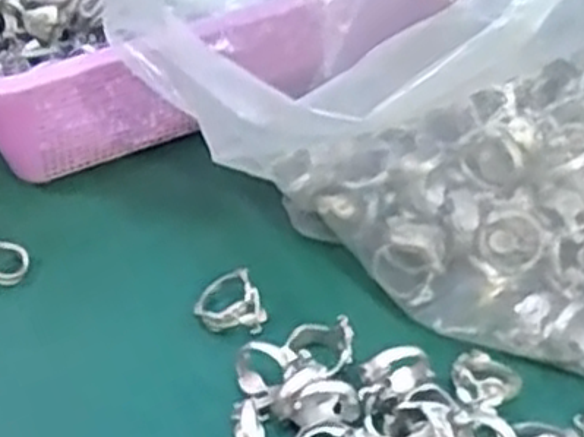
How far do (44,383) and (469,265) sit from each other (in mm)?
177

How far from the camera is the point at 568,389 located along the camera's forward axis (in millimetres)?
377

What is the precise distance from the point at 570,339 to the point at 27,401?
21.3 cm

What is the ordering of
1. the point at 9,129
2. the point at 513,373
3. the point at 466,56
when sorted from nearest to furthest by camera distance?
the point at 466,56
the point at 513,373
the point at 9,129

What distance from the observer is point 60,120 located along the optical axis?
0.433 m

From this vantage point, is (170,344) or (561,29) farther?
(170,344)

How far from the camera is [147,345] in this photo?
15.55 inches

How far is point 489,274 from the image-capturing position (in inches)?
15.80

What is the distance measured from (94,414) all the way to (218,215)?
0.120 metres

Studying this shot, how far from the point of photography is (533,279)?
393 mm

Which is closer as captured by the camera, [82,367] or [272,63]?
[82,367]

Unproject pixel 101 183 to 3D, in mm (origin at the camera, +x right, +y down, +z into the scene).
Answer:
(-94, -17, 473)

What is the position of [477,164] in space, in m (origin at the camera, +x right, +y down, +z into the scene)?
(0.076, -0.022, 0.412)

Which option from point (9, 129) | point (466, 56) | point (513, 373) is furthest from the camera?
point (9, 129)

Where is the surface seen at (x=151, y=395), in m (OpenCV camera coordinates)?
(-0.055, 0.070, 0.378)

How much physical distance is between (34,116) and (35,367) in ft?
0.365

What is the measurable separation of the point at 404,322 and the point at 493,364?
4.1cm

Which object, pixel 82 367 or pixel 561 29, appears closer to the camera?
pixel 561 29

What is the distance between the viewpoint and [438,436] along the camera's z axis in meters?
0.326

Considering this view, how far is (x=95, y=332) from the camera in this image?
401 millimetres

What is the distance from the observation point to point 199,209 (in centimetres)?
45.9

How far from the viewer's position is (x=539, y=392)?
0.375 metres
